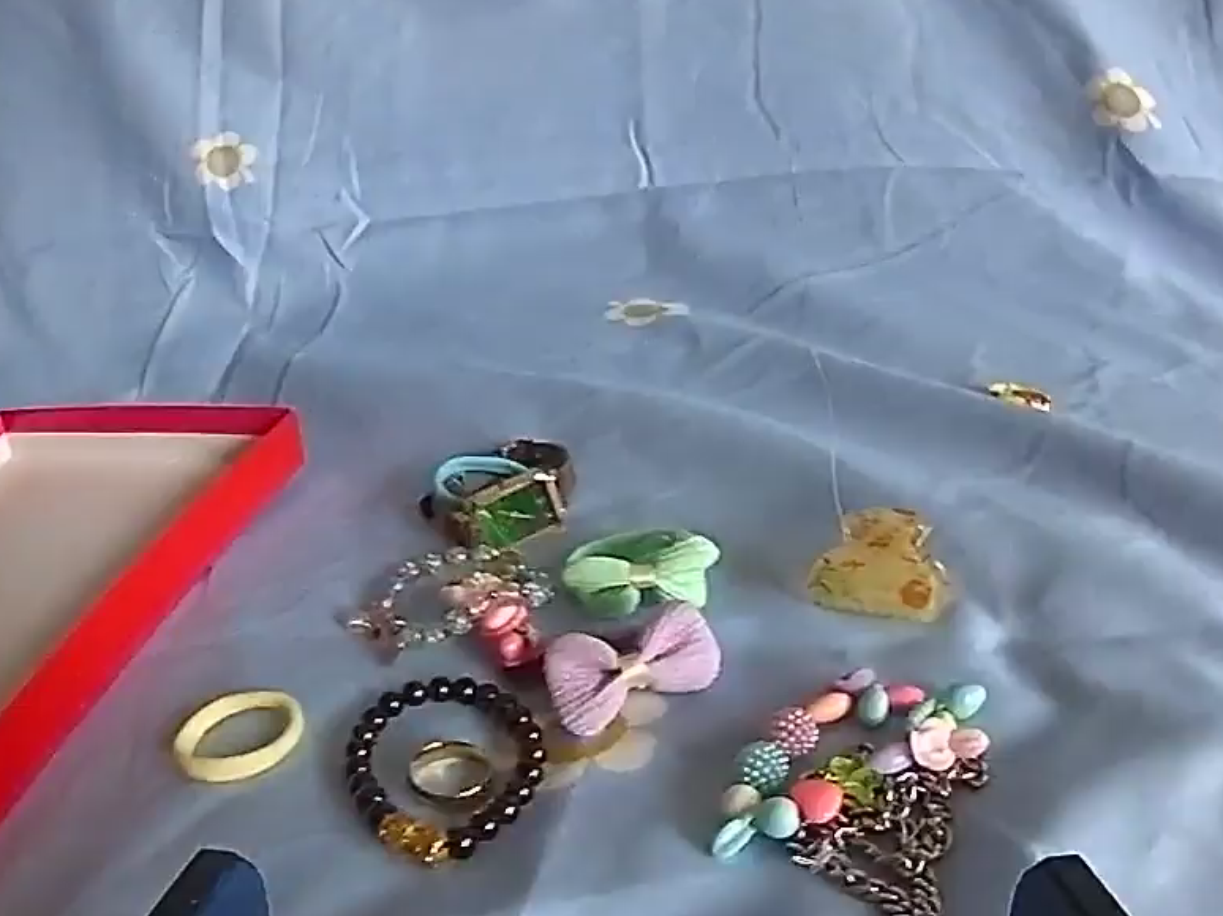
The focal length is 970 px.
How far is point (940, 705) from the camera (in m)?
0.24
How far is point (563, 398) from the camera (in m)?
0.41
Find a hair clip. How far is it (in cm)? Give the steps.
Location: (590, 676)
Edge pixels: (552, 696), (710, 627)
Apparent span = √((710 − 552)² + (696 − 627)²) = 172 px
Real span ≈ 4.8 cm
Depth = focal length × real span / apparent span = 970 × 4.8 / 172 = 27.1 cm
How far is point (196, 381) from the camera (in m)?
0.55
